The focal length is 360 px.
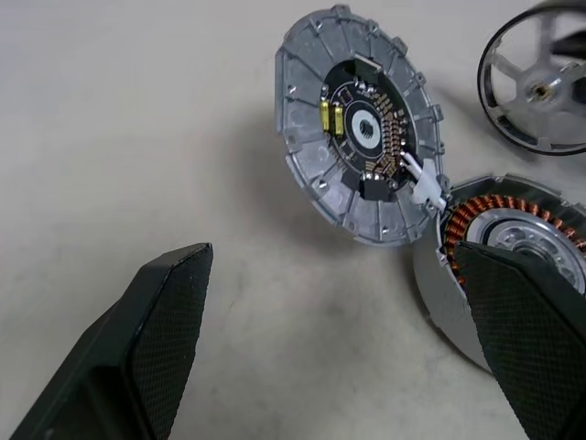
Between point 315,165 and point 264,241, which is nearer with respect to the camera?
point 315,165

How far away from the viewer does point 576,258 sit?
5.93 inches

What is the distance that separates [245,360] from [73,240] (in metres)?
0.08

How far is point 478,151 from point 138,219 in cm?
20.1

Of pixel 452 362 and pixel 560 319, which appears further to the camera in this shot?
pixel 452 362

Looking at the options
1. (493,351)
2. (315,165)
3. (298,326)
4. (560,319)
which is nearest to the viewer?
(560,319)

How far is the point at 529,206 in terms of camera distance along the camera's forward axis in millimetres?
166

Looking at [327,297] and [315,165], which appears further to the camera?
[327,297]

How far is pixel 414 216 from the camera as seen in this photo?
13.8cm

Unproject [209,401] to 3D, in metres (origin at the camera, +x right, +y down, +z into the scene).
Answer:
(-0.027, 0.059, 0.119)

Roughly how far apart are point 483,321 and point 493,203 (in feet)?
0.31

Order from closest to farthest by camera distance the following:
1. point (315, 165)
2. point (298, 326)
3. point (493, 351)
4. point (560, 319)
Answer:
point (560, 319) → point (493, 351) → point (315, 165) → point (298, 326)

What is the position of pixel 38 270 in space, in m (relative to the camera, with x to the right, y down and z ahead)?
(-0.094, 0.017, 0.133)

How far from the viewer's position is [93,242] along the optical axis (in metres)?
0.14

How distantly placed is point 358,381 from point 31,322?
11.6cm

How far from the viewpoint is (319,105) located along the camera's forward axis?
12.4 cm

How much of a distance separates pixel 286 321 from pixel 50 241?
0.320 feet

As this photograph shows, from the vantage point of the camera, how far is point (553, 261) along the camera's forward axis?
149 mm

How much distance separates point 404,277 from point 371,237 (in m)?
0.05

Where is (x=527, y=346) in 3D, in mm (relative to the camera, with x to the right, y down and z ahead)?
(47, 24, 71)

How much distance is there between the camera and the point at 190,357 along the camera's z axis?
0.277 feet

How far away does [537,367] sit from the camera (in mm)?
68

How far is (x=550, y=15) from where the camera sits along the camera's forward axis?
0.603 feet
